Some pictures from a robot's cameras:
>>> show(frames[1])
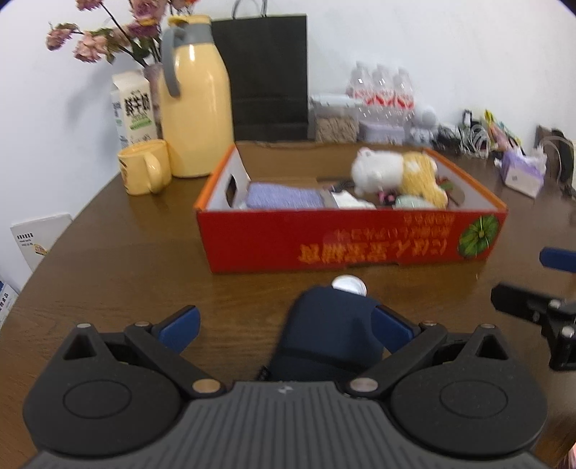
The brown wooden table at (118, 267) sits 271 millimeters from the camera.
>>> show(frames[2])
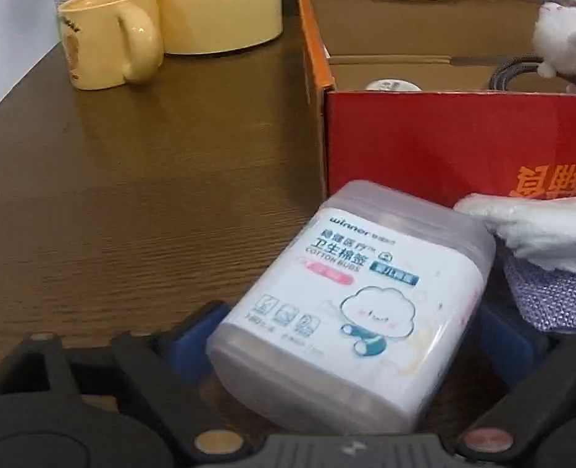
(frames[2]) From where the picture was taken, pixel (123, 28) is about 337 millimeters away.
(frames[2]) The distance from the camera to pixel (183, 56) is 426 millimeters.
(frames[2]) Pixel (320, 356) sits 117 millimeters from the camera.
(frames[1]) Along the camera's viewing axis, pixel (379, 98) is 619 millimeters out.
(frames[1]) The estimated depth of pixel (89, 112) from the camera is 570 millimeters.
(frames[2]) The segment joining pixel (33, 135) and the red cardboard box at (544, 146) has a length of 354 millimeters.
